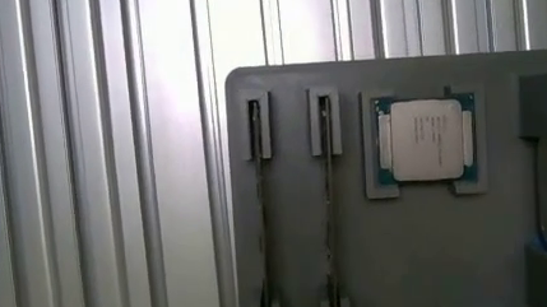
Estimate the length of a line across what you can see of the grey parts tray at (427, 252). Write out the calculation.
Physical span ~ 16.7 cm
Edge pixels: (234, 219), (536, 203)
Apparent span = sqrt((536 - 234)**2 + (219 - 203)**2) = 302 px
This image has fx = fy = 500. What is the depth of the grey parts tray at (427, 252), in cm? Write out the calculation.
Distance from the camera = focal length * physical span / apparent span = 500 * 16.7 / 302 = 27.6 cm
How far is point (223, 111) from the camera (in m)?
0.288
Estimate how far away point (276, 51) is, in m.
0.287
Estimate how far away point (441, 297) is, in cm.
27.8
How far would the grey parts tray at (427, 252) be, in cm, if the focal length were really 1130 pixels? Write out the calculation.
Distance from the camera = focal length * physical span / apparent span = 1130 * 16.7 / 302 = 62.5 cm
